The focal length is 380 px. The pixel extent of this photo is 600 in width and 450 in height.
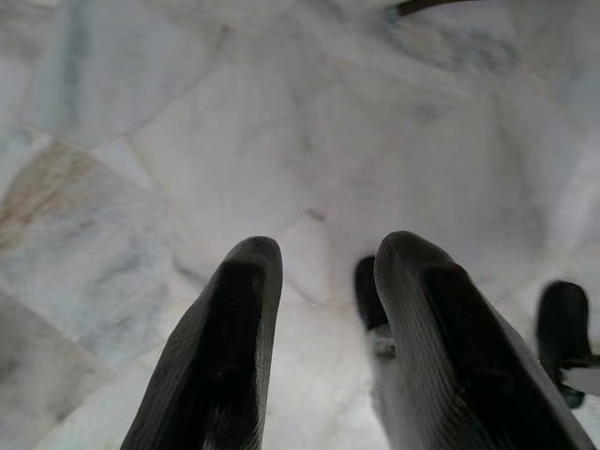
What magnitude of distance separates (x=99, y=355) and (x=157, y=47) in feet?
2.103

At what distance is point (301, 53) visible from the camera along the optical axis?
0.697m

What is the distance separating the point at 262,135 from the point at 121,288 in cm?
38.7

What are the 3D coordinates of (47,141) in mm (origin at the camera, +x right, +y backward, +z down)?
(-525, -778, -170)

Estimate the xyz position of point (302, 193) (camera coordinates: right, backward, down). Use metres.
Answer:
(-0.002, -0.680, -0.054)

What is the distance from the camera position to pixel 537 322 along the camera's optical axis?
2.052ft

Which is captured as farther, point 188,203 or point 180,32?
point 180,32

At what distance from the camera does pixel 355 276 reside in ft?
2.179

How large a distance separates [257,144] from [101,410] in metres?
0.578

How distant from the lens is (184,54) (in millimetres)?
795

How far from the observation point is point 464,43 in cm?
67.1

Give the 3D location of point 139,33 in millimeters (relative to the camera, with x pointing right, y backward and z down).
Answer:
(-360, -832, -418)

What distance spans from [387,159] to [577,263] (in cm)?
35.4

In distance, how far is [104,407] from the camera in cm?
71.6

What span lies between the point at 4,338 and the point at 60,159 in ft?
1.233

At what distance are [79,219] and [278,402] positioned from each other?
0.507m

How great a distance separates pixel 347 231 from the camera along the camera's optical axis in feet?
2.192

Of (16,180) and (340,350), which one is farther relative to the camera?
(16,180)

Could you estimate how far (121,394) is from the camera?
709 millimetres

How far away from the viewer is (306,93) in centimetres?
68.8

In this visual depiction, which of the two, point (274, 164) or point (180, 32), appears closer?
point (274, 164)
